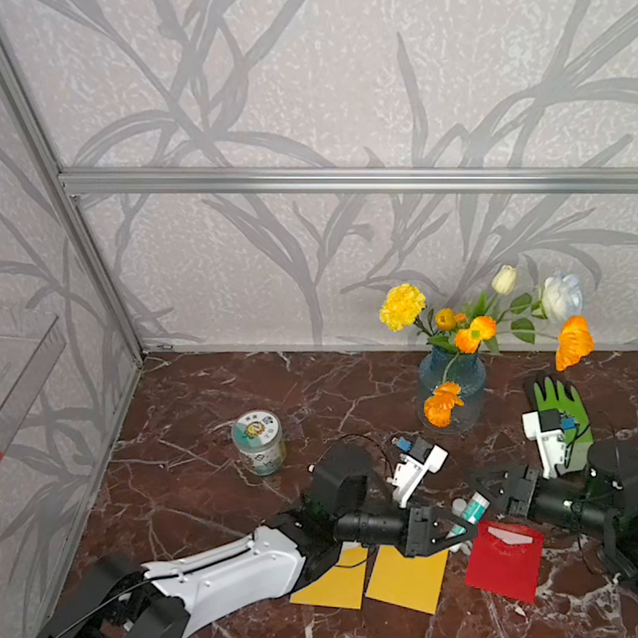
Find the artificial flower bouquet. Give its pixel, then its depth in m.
(558, 311), 0.832 m
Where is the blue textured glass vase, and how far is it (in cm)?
(466, 370), 101.4 cm
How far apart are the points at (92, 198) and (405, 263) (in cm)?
56.1
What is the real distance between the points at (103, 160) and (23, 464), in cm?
50.6
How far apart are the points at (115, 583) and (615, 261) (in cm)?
100.9
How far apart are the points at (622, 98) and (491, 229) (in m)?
0.286
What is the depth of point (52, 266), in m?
0.986
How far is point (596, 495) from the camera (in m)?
0.655
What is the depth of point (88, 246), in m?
1.037
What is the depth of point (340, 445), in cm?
69.4
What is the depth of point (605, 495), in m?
0.646
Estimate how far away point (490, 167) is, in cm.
96.9
